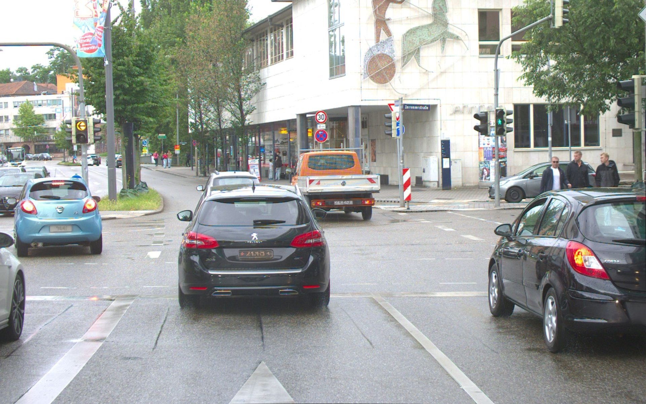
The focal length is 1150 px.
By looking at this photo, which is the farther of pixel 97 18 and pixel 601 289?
pixel 97 18

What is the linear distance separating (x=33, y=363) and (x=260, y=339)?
2.40 metres

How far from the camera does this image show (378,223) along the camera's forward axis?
1222 inches

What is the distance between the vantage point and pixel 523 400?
8.17 m

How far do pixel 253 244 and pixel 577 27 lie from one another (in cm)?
2721

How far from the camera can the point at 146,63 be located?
4384cm

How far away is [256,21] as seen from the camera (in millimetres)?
74097

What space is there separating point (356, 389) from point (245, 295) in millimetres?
4017

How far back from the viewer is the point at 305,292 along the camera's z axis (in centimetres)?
1255

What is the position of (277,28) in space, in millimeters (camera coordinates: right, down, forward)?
(-2795, -10762, 73635)

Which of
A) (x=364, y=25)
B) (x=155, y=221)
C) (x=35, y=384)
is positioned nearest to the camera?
(x=35, y=384)

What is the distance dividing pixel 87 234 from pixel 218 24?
5366cm

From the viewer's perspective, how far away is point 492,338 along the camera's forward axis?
11.3 m

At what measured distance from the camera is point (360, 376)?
30.2 ft

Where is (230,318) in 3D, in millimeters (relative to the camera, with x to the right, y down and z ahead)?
(-1000, 1329, 12729)

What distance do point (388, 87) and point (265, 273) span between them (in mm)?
38447

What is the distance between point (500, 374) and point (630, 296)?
1286 millimetres

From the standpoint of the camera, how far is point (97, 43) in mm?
40521

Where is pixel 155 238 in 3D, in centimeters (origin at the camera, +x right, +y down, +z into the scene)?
(-376, 91, 2626)

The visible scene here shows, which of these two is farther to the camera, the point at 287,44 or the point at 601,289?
the point at 287,44

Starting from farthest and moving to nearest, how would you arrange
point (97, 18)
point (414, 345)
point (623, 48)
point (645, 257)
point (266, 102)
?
point (266, 102) → point (97, 18) → point (623, 48) → point (414, 345) → point (645, 257)

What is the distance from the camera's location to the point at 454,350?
10568 millimetres
